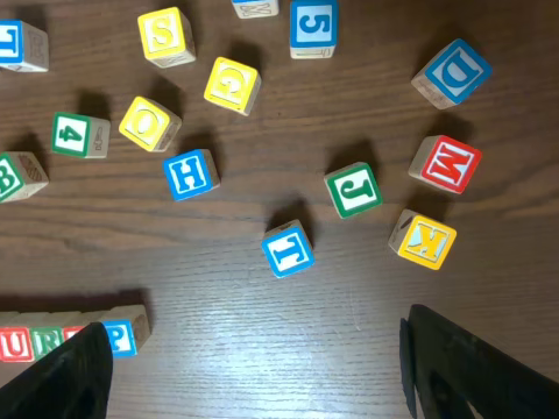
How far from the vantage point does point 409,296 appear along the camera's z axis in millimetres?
301

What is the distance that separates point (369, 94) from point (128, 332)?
256 mm

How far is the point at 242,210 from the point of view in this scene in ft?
0.977

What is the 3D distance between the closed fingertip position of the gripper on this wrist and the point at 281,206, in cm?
20.5

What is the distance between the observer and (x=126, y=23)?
28.1 cm

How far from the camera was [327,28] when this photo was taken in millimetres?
247

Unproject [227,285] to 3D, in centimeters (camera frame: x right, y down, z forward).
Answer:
(-4.3, 6.2, 30.8)

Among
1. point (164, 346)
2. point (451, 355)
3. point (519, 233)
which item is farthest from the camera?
point (164, 346)

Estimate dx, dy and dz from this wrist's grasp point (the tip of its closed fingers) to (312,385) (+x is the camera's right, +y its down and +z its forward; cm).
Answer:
(3.5, 11.2, 22.2)

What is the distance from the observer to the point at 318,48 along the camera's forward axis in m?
0.251

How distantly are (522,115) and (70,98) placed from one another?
0.340 metres

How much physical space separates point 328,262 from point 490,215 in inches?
4.81

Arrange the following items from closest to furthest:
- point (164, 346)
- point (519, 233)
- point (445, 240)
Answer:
1. point (445, 240)
2. point (519, 233)
3. point (164, 346)

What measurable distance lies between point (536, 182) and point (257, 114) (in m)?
0.206

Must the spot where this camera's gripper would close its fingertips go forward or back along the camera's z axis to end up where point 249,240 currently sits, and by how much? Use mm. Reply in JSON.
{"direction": "forward", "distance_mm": 207}

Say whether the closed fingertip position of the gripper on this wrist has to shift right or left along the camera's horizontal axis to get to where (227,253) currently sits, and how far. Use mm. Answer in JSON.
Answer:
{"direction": "left", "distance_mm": 34}

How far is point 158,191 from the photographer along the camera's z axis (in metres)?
0.299

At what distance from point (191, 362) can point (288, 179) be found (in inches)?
6.96

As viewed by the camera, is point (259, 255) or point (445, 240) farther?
point (259, 255)

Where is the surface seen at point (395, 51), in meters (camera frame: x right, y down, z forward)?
(0.082, -0.113, 0.276)

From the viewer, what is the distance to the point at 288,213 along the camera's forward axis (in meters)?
0.297

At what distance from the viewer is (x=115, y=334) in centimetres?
28.6

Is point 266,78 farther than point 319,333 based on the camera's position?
No

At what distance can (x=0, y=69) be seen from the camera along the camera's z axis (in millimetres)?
290

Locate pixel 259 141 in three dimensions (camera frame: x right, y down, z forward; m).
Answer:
(-0.016, -0.052, 0.290)

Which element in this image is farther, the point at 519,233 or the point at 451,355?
the point at 519,233

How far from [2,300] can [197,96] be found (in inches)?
10.07
